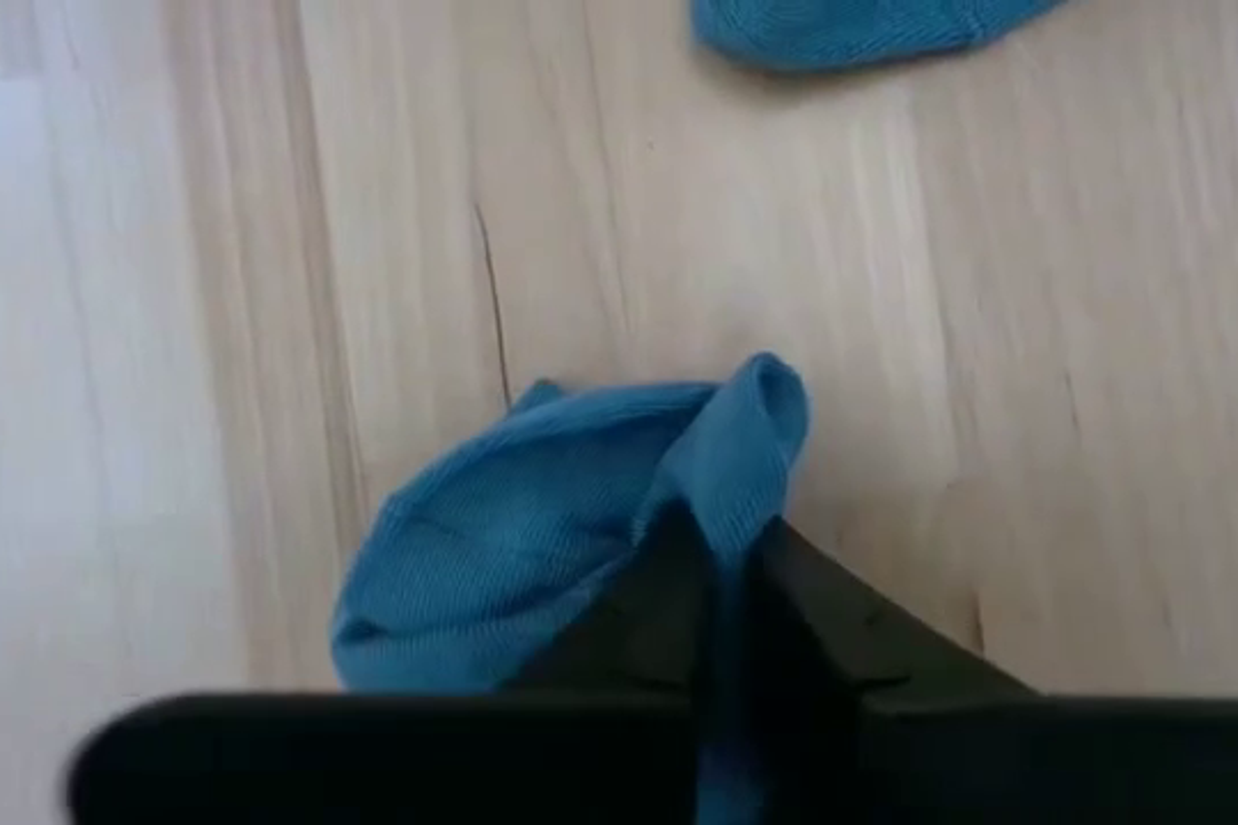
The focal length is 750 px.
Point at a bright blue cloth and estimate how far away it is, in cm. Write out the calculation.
Pixel: (794, 35)
Opposite edges: (698, 35), (1000, 35)
Size in the image = 1000 − 698 = 302 px
Physical size ≈ 4.5 cm
Distance = focal length × physical size / size in the image = 750 × 4.5 / 302 = 11.2 cm
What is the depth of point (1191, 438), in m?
0.110
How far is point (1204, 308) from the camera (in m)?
0.109
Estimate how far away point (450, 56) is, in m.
0.122
